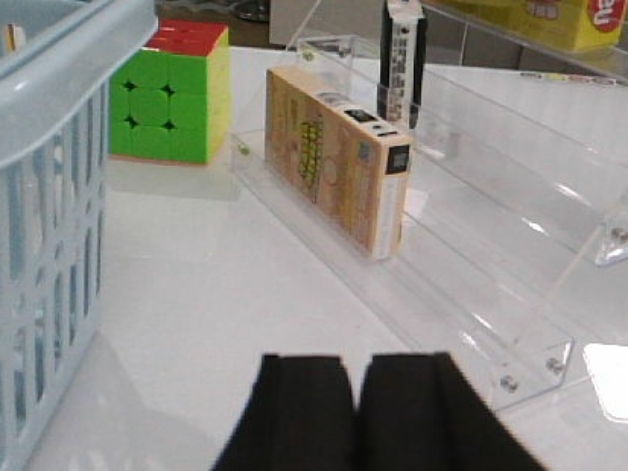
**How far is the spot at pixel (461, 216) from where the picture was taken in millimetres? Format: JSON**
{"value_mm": 538}

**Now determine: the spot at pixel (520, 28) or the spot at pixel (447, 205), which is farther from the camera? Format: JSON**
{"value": "spot at pixel (447, 205)"}

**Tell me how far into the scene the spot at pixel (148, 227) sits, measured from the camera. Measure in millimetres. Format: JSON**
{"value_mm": 512}

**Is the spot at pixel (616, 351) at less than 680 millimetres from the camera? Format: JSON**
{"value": true}

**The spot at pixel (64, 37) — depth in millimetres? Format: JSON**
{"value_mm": 255}

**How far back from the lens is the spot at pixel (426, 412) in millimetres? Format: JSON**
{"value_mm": 99}

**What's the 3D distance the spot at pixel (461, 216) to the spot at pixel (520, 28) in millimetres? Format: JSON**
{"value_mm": 144}

